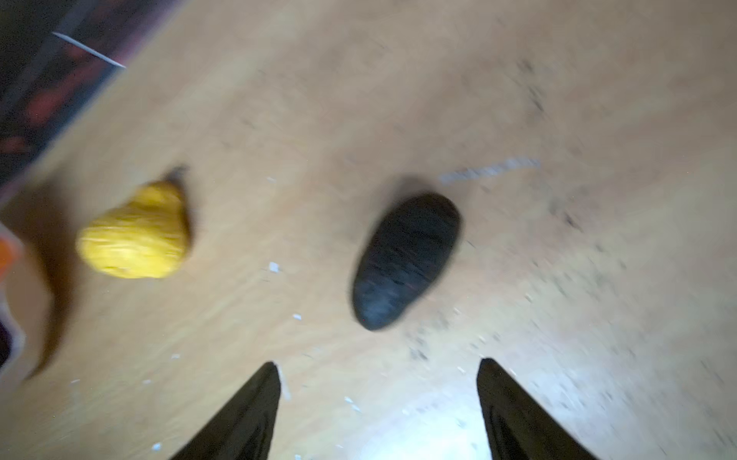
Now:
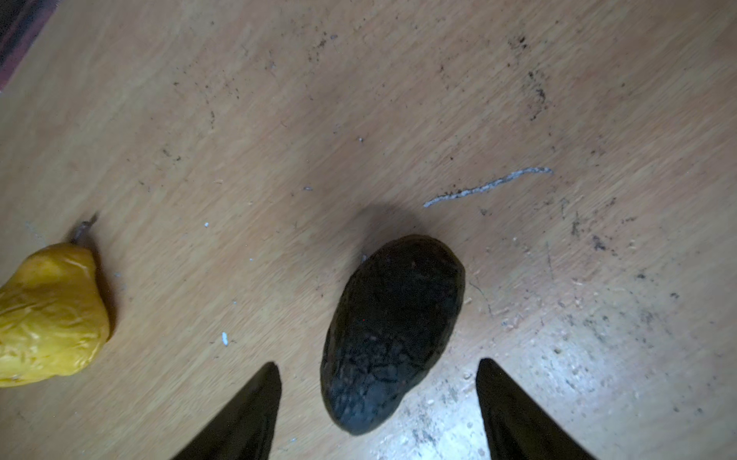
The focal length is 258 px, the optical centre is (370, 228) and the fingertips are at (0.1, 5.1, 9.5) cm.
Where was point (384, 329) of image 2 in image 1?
[400, 245]
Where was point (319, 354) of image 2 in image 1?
[345, 285]
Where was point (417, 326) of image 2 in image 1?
[424, 244]
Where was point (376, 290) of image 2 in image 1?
[398, 219]
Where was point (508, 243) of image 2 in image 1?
[500, 215]
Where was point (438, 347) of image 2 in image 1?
[438, 266]
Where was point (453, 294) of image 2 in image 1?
[454, 232]
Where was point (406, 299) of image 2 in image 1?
[418, 226]
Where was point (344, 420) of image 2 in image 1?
[365, 313]
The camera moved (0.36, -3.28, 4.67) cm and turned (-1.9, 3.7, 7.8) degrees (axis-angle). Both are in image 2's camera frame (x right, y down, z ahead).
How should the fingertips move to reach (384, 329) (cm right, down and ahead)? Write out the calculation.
In image 1: (400, 245)
Lens distortion: small
Corrected for the turn = (400, 245) rotated by (1.9, -3.7, -7.8) degrees = (385, 233)
Parallax in y = 233 − 329 = -96 px
Pixels from centre = 233 − 228 = 5 px
Depth = (focal length × move down − pixels from centre × move ahead) / parallax = (258 × (-3.28) − 5 × 4.67) / (-96) = (-846.24 − 23.35) / (-96) = -869.59 / (-96) = 9.1 cm
Right of the camera ≈ 0.5 cm
Down from the camera ≈ 3.3 cm
From the fingertips = (right, down, depth) − fingertips = (0.5, 3.3, 9.1) − (0.1, 5.1, 9.5) = (0.4, -1.8, -0.4) cm
Between the fingers? maybe
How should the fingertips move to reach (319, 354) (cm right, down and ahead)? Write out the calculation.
In image 1: (345, 285)
Lens distortion: small
Corrected for the turn = (345, 285) rotated by (1.9, -3.7, -7.8) degrees = (336, 280)
Parallax in y = 280 − 354 = -74 px
Pixels from centre = 280 − 228 = 52 px
Depth = (focal length × move down − pixels from centre × move ahead) / parallax = (258 × (-3.28) − 52 × 4.67) / (-74) = (-846.24 − 242.84) / (-74) = -1089.08 / (-74) = 14.7 cm
Right of the camera ≈ -2.9 cm
Down from the camera ≈ 6.7 cm
From the fingertips = (right, down, depth) − fingertips = (-2.9, 6.7, 14.7) − (0.1, 5.1, 9.5) = (-3.0, 1.6, 5.2) cm
Between the fingers? no
